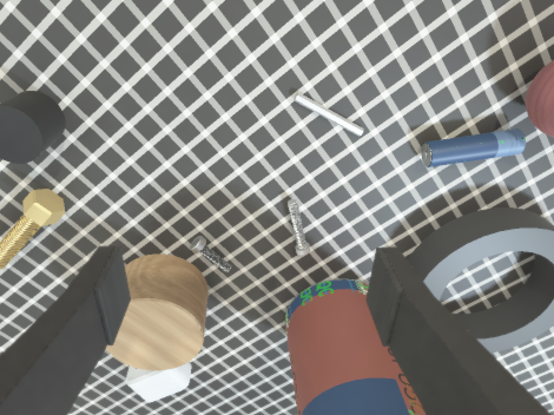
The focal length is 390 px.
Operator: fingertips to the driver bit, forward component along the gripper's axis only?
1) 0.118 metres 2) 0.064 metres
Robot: 1
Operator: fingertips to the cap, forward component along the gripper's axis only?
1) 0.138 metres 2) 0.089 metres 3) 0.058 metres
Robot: 2
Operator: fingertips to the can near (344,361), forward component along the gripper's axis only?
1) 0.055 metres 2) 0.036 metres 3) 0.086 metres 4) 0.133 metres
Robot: 1
